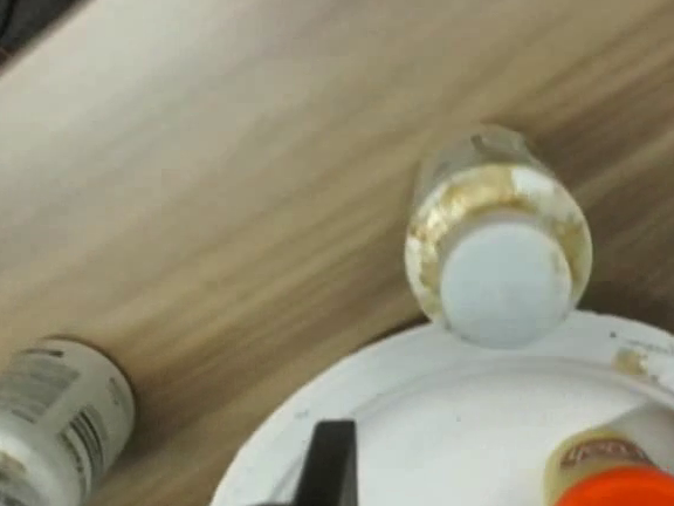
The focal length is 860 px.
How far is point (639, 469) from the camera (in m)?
0.248
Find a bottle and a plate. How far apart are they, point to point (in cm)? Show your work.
Bottle: at (499, 230), depth ~ 16.7 cm
Plate: at (462, 411), depth ~ 28.5 cm
Offset across the image ~ 4.6 cm
Depth offset = 28.5 - 16.7 = 11.8 cm
Total distance = sqrt(offset across the image**2 + depth offset**2) = sqrt(4.6**2 + 11.8**2) = 12.7 cm
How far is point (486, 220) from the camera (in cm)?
17.0
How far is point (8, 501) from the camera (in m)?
0.213
